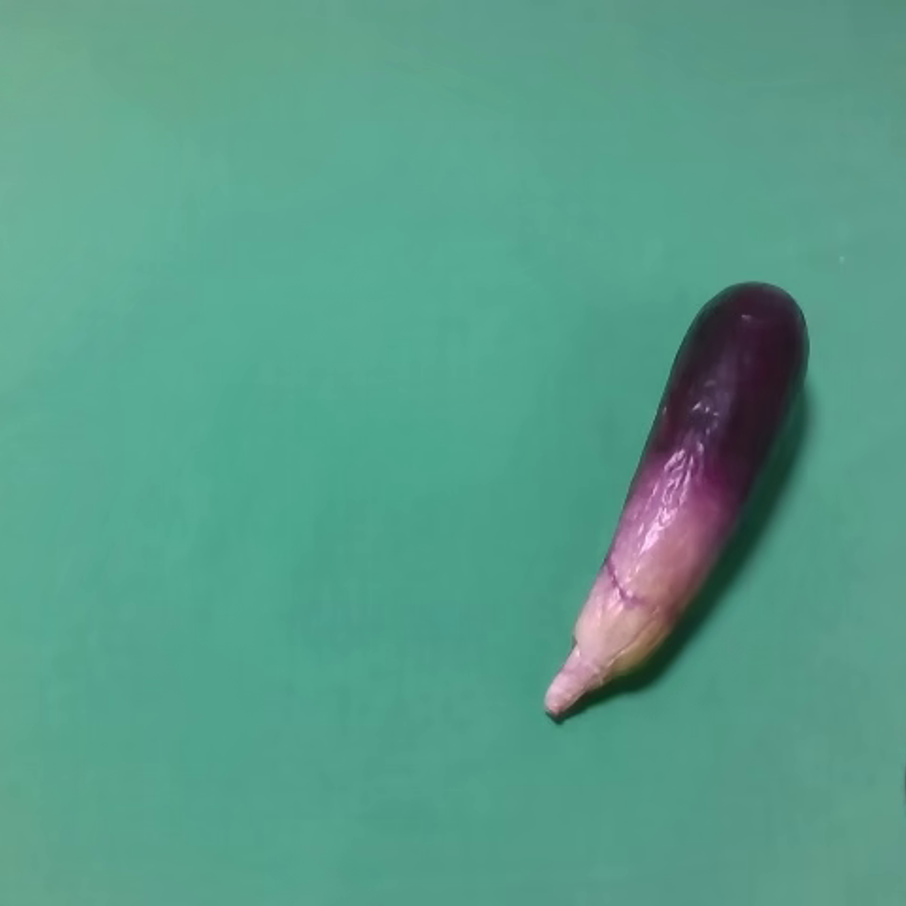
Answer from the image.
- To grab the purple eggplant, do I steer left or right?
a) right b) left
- a
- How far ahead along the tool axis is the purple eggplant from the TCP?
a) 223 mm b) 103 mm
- a
